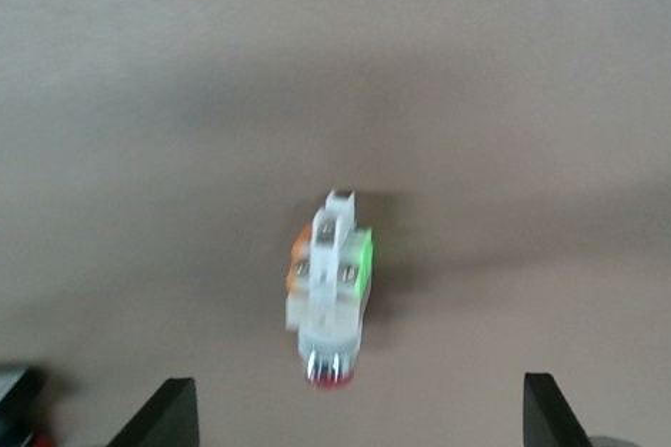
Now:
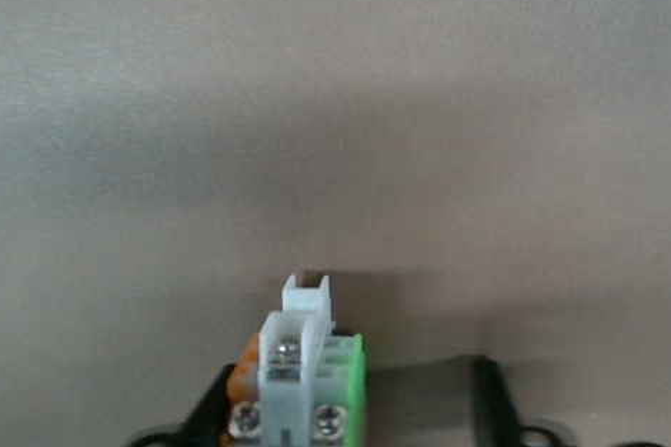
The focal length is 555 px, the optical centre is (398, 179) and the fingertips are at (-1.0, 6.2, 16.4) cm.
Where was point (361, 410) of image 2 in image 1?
[368, 270]
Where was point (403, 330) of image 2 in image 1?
[398, 231]
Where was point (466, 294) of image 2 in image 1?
[439, 210]
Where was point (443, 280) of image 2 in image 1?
[425, 200]
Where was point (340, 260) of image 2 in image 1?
[361, 184]
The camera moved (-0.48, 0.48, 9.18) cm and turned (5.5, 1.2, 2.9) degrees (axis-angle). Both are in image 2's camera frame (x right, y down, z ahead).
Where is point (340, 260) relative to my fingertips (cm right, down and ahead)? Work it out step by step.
Match in image 1: (361, 184)
Lens distortion: small
With the camera's turn undone = (361, 184) rotated by (-5.5, -1.2, -2.9) degrees = (351, 240)
Shift in y = 240 - 260 = -20 px
Pixels from centre = 240 - 179 = 61 px
Depth = (focal length * move down - pixels from centre * move ahead) / shift = (555 * 0.48 - 61 * 9.18) / (-20) = (266.4 - 559.98) / (-20) = -293.58 / (-20) = 14.7 cm
Right of the camera = (x - centre x) * depth / focal length = (340 - 398) * 14.7 / 555 = -1.5 cm
Down from the camera = (y - centre y) * depth / focal length = (260 - 179) * 14.7 / 555 = 2.1 cm
From the fingertips = (right, down, depth) - fingertips = (-1.5, 2.1, 14.7) - (-1.0, 6.2, 16.4) = (-0.5, -4.1, -1.7) cm
Is that point where the fingertips would close? no
